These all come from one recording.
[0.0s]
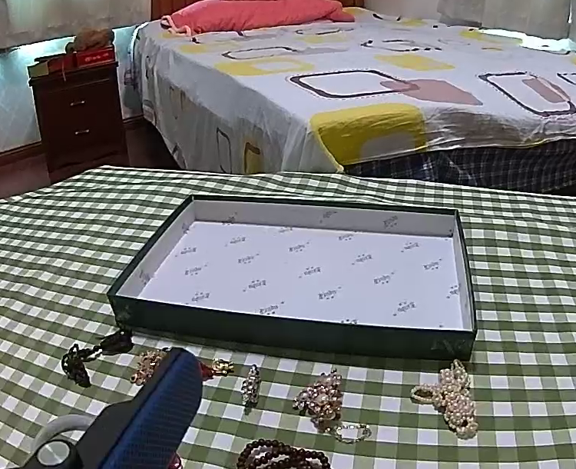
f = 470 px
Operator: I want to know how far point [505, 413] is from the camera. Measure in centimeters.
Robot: 31.4 cm
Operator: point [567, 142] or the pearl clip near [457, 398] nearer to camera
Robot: The pearl clip near [457, 398]
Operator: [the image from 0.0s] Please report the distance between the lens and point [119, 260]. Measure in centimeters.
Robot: 54.3 cm
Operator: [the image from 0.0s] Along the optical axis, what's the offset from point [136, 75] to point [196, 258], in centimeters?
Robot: -176.7 cm
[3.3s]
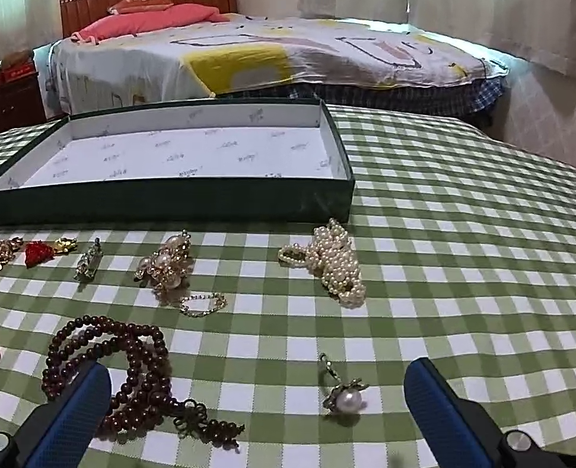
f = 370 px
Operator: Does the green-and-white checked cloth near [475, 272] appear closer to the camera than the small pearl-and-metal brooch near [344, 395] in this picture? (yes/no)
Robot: No
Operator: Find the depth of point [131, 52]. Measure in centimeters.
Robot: 72.9 cm
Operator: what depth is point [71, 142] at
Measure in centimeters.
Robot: 41.3 cm
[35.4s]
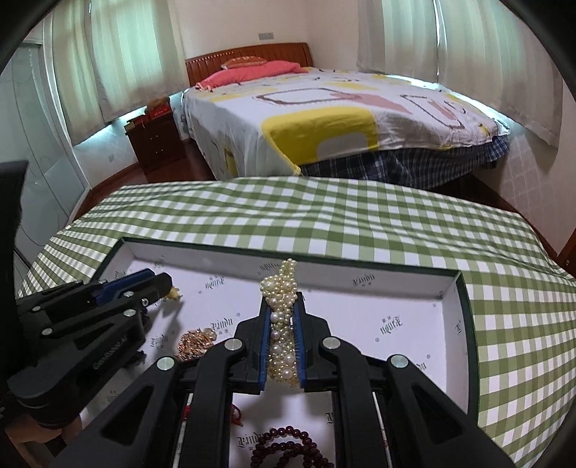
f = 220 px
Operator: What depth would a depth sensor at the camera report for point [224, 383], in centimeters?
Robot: 5.7 cm
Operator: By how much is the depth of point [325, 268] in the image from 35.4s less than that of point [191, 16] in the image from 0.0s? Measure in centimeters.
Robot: 200.9 cm
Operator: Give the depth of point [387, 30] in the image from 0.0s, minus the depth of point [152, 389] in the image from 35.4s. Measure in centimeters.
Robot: 185.2 cm
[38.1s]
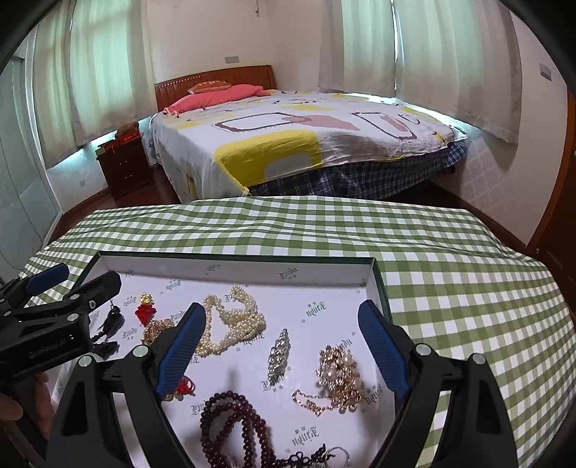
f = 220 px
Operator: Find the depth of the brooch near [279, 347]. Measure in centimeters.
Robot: 16.3 cm
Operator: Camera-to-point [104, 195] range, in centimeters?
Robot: 178.9 cm
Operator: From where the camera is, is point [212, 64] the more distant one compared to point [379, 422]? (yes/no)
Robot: Yes
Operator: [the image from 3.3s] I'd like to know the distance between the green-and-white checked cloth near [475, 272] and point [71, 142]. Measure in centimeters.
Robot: 47.9 cm
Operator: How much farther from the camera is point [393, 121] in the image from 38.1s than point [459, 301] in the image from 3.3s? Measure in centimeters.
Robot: 51.8 cm
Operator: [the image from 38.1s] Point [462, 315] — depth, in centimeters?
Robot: 16.1 cm
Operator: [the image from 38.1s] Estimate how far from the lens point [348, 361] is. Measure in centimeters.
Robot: 14.3 cm
